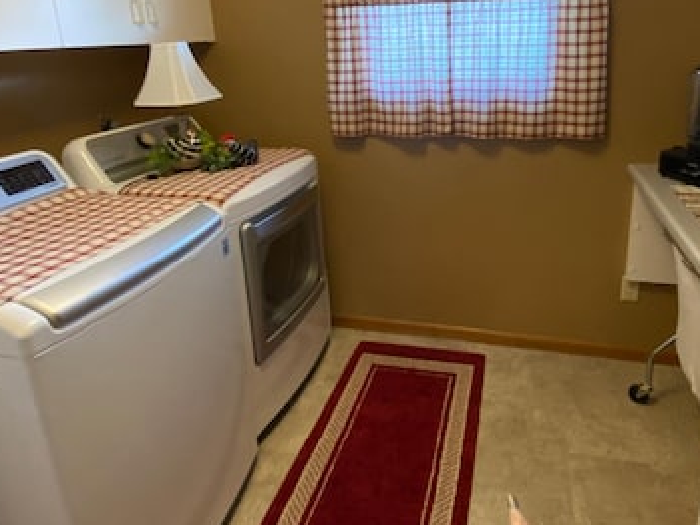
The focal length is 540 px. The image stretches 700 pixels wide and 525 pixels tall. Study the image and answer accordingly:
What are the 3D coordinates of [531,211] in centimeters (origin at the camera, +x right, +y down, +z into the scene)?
(78, -23, 220)

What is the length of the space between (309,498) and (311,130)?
1.43 metres

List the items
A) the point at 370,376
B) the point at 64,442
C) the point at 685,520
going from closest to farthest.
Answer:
1. the point at 64,442
2. the point at 685,520
3. the point at 370,376

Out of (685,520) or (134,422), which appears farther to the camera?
(685,520)

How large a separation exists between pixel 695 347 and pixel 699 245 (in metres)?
0.38

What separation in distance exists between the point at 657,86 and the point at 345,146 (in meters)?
1.29

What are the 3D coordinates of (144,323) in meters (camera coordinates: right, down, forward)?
(-0.46, 0.12, 1.31)

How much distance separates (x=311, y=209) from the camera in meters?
2.21

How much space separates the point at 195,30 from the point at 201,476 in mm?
1688

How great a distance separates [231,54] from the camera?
7.74ft

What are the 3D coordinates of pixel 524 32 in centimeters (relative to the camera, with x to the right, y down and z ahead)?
(66, -87, 187)

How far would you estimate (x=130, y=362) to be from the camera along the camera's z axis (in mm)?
1295

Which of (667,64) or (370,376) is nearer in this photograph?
(667,64)

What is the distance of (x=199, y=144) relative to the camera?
2068 mm

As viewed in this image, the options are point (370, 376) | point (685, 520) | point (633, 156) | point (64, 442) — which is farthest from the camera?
point (370, 376)

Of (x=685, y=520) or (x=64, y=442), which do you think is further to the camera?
(x=685, y=520)

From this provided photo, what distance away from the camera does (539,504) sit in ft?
5.74

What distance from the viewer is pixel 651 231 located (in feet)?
6.62

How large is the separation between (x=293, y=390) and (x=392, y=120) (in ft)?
3.79

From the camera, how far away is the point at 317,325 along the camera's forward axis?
2.39 meters

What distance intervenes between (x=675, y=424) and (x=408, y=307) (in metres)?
1.17

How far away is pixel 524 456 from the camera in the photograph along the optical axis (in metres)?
1.92

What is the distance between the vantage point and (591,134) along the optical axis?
1926mm
